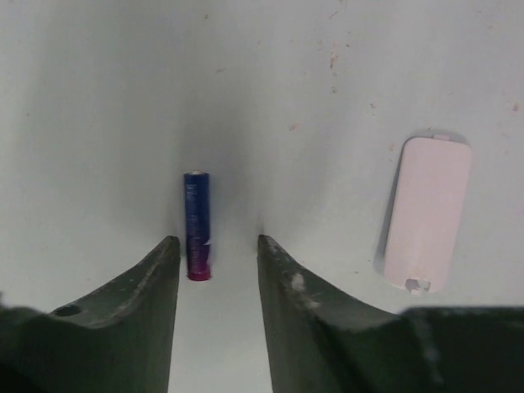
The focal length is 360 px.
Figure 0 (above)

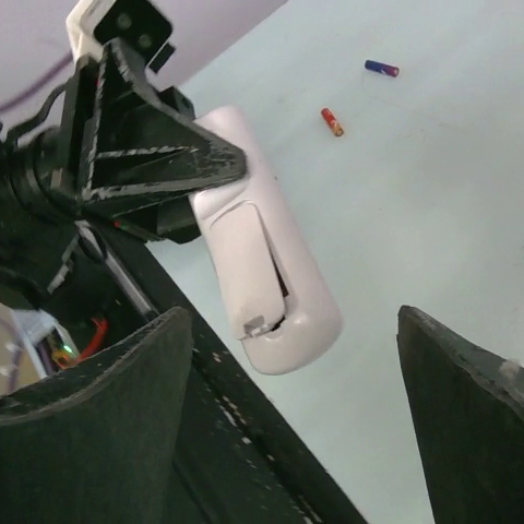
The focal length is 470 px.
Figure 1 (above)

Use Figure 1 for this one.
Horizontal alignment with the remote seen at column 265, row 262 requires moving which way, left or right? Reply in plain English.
Relative to my fingers, the remote seen at column 265, row 262 is on my left.
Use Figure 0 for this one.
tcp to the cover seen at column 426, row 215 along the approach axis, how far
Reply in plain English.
Along where the gripper points, the separation between its tips and the cover seen at column 426, row 215 is 0.7 cm.
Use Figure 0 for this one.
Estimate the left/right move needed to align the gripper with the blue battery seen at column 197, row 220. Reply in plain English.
The left-right offset of the blue battery seen at column 197, row 220 with respect to the end effector is 0.9 cm left.
